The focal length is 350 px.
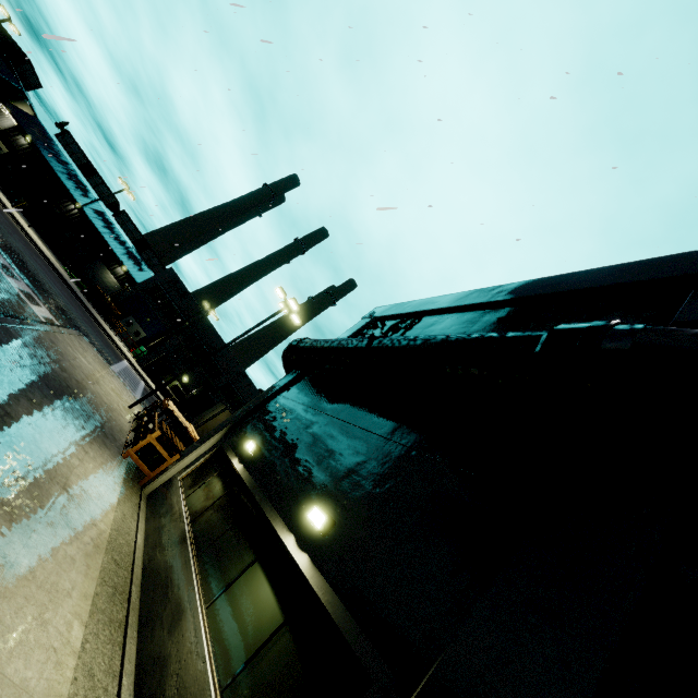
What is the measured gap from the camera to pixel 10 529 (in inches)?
177

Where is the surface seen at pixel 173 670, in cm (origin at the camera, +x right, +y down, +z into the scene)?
(-229, 421, 457)

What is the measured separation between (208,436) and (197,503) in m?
3.41

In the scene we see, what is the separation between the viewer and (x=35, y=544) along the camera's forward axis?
4715 mm

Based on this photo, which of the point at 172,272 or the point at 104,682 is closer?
the point at 104,682

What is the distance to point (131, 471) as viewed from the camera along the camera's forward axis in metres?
11.1

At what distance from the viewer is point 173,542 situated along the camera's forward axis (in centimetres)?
740

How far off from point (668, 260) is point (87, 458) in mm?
13102

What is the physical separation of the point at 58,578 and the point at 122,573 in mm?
2204

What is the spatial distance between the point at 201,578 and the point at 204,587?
0.29 m

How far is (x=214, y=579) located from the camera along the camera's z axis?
5914 mm

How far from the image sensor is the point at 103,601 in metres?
5.45

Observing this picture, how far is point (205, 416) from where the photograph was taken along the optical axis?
2425cm

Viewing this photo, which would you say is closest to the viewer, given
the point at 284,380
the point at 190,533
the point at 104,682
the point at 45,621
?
the point at 45,621

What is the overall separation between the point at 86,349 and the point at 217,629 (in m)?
17.5

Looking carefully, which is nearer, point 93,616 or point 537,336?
point 537,336

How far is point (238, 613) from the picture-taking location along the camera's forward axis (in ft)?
16.5

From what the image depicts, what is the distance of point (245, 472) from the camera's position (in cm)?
853

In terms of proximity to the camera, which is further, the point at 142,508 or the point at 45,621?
the point at 142,508

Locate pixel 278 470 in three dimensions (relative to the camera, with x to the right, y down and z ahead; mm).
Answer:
(-1571, 2715, 7793)

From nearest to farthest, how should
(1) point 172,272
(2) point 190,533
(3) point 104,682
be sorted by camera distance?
(3) point 104,682 < (2) point 190,533 < (1) point 172,272

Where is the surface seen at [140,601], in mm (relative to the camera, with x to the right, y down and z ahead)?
(-3724, 4502, 6223)

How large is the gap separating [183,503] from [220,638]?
191 inches
